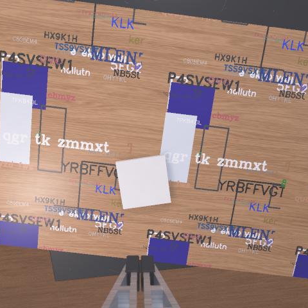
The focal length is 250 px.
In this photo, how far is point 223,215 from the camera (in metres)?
0.41

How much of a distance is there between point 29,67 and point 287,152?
407 mm

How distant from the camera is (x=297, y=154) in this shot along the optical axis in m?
0.40

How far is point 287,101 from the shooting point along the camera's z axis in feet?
1.27

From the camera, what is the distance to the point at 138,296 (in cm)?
136.6

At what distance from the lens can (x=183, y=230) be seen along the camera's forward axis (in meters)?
0.41

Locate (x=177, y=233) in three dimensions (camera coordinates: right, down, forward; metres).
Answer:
(0.039, 0.129, 0.412)

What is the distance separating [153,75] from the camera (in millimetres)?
369

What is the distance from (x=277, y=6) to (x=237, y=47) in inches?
3.03

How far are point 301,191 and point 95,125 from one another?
0.34 meters

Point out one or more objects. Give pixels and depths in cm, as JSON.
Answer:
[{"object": "tile", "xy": [143, 182], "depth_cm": 38.6}]

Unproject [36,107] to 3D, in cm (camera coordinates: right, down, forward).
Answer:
(-17.5, -6.9, 36.7)

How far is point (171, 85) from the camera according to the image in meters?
0.37

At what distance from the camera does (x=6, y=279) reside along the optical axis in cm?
130.8
